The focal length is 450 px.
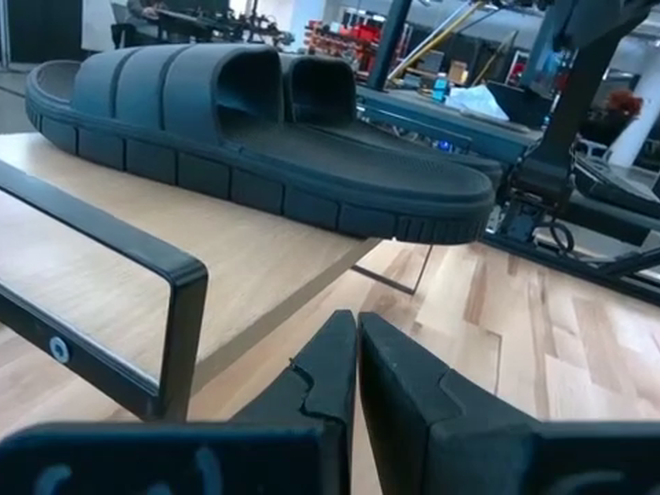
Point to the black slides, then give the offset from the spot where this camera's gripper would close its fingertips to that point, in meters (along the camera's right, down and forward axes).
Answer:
(259, 124), offset (-0.050, -0.095, 0.161)

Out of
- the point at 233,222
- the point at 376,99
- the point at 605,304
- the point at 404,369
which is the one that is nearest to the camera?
the point at 404,369

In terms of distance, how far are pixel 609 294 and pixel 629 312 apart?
0.040 meters

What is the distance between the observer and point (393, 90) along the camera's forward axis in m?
1.111

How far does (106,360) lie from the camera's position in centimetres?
10.8

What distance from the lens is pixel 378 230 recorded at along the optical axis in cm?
22.1

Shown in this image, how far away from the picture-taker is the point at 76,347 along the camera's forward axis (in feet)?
0.366

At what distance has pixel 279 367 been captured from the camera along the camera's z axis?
327mm

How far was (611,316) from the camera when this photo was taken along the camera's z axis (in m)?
0.530

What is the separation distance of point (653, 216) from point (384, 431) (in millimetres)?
958

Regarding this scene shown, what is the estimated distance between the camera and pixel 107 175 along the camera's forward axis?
22.8 cm

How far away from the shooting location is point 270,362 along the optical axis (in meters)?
0.329

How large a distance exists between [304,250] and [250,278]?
3.8 cm

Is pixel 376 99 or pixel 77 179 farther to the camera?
pixel 376 99

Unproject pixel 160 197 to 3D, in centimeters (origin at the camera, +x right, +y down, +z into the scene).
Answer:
(-8.4, -2.5, 21.7)

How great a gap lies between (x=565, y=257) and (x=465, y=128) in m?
0.357

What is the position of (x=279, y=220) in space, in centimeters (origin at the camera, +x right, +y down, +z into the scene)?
(-2.5, -1.3, 22.3)

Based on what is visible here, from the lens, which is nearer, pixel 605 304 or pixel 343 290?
pixel 343 290
